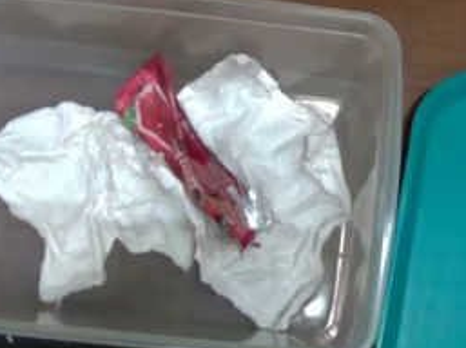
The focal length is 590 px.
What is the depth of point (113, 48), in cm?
36.6
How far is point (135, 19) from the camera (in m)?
0.329
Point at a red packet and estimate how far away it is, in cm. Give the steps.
Pixel: (149, 111)
Opposite edges: (135, 76), (245, 247)
Size in the image = √((245 - 135)² + (247 - 76)²) = 203 px
Real size ≈ 12.6 cm
Depth = focal length × real size / size in the image = 590 × 12.6 / 203 = 36.6 cm
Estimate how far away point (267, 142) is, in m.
0.383
